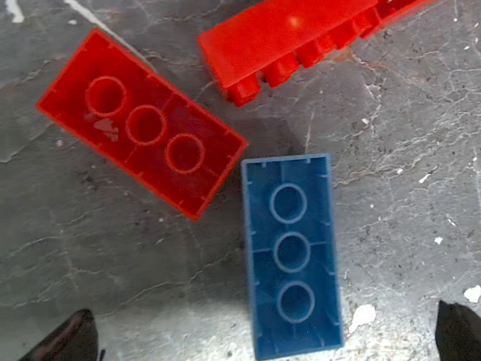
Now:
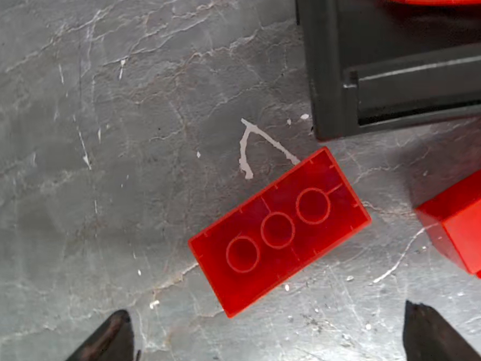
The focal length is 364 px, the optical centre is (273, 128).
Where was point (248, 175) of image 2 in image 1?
[17, 19]
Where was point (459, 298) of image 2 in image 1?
hidden
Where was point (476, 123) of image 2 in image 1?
out of view
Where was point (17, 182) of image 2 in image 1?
out of view
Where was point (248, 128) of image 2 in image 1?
out of view
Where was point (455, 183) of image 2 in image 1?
hidden
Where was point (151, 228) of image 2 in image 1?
out of view
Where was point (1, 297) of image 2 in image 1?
out of view
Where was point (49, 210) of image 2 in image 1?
out of view
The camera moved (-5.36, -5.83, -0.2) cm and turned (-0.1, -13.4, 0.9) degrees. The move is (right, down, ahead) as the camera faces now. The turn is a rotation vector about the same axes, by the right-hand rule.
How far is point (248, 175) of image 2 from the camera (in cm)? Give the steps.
Match in image 1: (17, 19)
Lens distortion: small, but non-square pixels can throw off triangulation
Depth by eye ≈ 16.3 cm
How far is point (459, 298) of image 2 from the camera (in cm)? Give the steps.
Match in image 1: hidden, so can't triangulate
Depth by eye ≈ 15.0 cm
